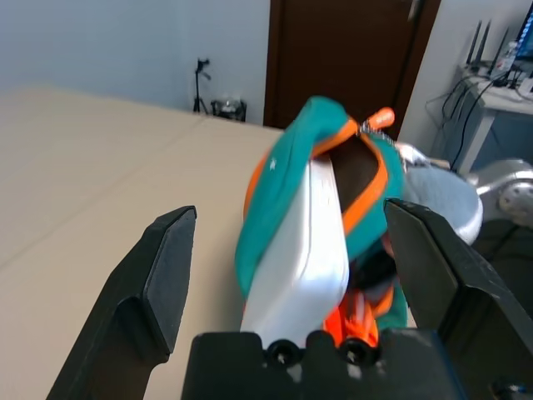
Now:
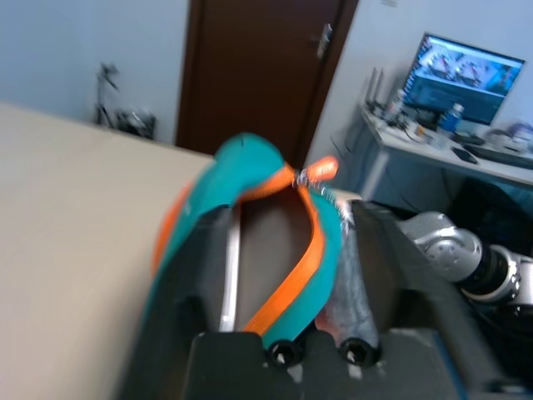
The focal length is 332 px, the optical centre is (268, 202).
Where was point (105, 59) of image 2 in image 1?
[199, 55]
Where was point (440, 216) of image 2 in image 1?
[520, 161]
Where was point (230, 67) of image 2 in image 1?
[315, 44]
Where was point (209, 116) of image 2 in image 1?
[296, 96]
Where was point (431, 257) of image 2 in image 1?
[506, 202]
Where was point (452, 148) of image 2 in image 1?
out of view
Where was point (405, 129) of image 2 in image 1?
[516, 87]
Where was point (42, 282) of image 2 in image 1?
hidden
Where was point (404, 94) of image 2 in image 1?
[517, 46]
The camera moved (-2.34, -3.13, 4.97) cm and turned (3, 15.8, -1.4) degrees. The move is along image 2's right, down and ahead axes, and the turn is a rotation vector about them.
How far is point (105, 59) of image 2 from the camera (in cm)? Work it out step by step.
Match in image 1: (199, 55)
Lens distortion: small
Without the rotation = (199, 55) rotated by (-3, -15.8, 1.4) degrees = (102, 59)
Shift in x = 102 − 105 = -3 px, too small to triangulate
Depth ≈ 197.3 cm
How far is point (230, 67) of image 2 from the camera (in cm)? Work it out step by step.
Match in image 1: (315, 44)
Lens distortion: small
Without the rotation = (315, 44) rotated by (-3, -15.8, 1.4) degrees = (226, 65)
Shift in x = 226 − 230 = -4 px, too small to triangulate
Depth ≈ 196.8 cm
